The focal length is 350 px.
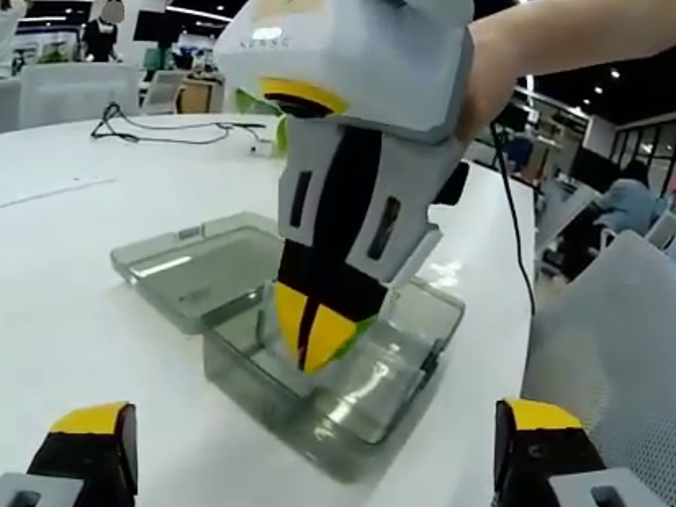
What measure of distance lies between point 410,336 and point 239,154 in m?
0.566

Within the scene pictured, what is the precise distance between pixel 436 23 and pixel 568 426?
0.403 ft

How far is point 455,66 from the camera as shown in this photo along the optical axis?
0.092 m

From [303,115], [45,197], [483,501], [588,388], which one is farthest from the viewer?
[45,197]

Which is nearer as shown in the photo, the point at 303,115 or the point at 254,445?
the point at 303,115

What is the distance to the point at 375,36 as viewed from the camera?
0.242 feet

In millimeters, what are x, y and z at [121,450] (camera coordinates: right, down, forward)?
(-55, 52, 66)

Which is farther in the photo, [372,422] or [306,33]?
[372,422]

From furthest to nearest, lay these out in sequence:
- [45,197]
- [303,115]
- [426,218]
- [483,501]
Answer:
[45,197] → [483,501] → [426,218] → [303,115]

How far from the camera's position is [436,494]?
0.154 metres

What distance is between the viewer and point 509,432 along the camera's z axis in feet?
0.277

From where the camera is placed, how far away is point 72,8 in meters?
3.097

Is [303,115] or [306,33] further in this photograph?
[303,115]

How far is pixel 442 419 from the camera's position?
8.14 inches

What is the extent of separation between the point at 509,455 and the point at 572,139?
6070mm

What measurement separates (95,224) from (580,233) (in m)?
2.945

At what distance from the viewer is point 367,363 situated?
240mm

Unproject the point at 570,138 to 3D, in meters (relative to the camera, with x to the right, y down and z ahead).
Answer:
(3.800, -1.849, 4.445)

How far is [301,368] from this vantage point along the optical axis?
170 millimetres

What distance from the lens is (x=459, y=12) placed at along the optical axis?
0.238 feet

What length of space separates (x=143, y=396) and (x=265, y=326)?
0.096 metres

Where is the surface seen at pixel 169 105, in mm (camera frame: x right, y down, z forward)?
(-1456, -1310, 2566)

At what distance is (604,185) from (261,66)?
11.929 feet
